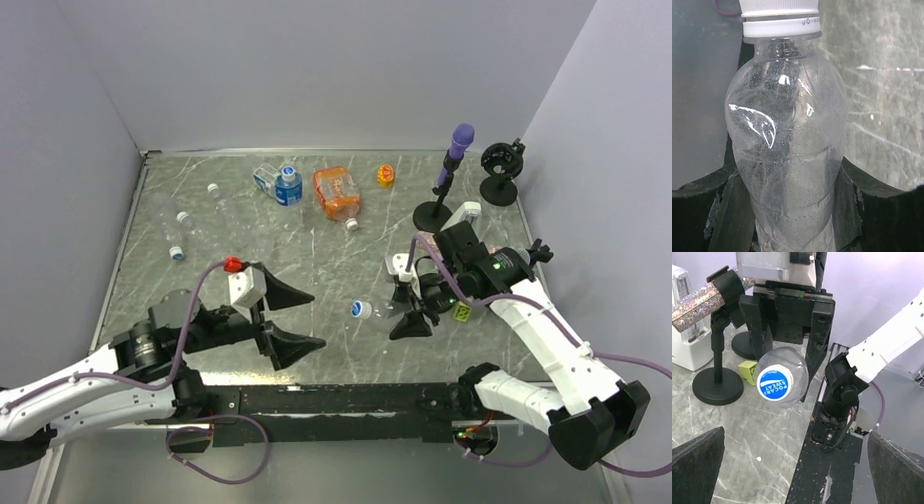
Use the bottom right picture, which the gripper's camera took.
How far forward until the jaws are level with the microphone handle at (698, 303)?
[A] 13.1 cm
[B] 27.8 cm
[B]
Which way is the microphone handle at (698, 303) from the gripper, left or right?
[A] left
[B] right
[A]
